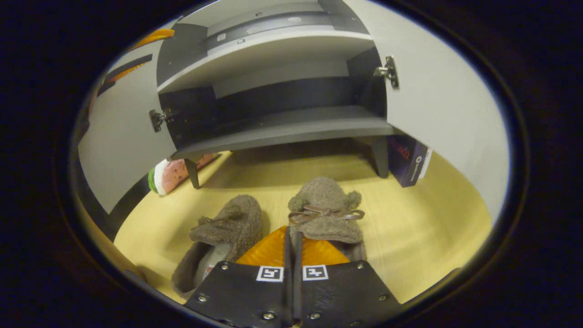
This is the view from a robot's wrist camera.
[request] depth from camera for point column 342, row 109
Give it in m.
[reply] 0.34
[request] Depth of point column 234, row 89 minus depth of point column 384, row 135? Give it in m.
[reply] 0.20
[request] Camera-to-point column 408, row 198 range? Give it in m.
[reply] 0.20
